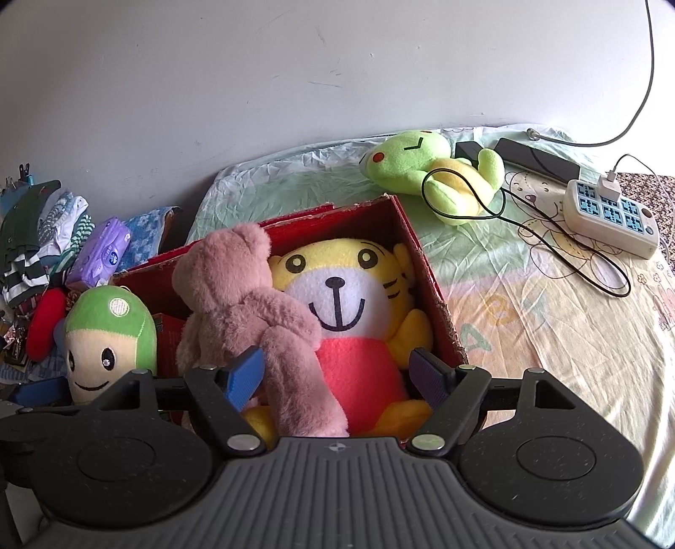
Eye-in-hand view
Depth to the green mushroom plush near x=108, y=334, please. Reply in plain English.
From the look of it, the green mushroom plush near x=108, y=334 is 15.8 cm from the camera.
The red cardboard box near x=426, y=270 or the point at x=250, y=199, farther from camera? Reply in plain English.
Comparing the point at x=250, y=199 and the red cardboard box near x=426, y=270, the more distant object is the point at x=250, y=199.
Looking at this photo, would you say the point at x=413, y=21 is nearer to the camera than the yellow tiger plush near x=350, y=304? Yes or no?
no
distance from the red cardboard box near x=426, y=270 to the pink teddy bear near x=249, y=304? Reply in plain English.
The red cardboard box near x=426, y=270 and the pink teddy bear near x=249, y=304 are 11.4 cm apart.
Say the depth of the pink teddy bear near x=249, y=304. Reply in plain English.
The scene depth at the pink teddy bear near x=249, y=304 is 18.3 cm.
Determine whether the point at x=116, y=228 or the point at x=240, y=31 is closer to the camera. Reply in plain English.
Of the two, the point at x=116, y=228 and the point at x=240, y=31, the one nearest the camera is the point at x=240, y=31.
Please give distance of the point at x=471, y=20 from the green mushroom plush near x=108, y=334. Reply in plain English.
Going straight from the point at x=471, y=20 to the green mushroom plush near x=108, y=334 covers 64.9 cm.
The point at x=387, y=338: less than 30 cm from camera? Yes or no?
yes
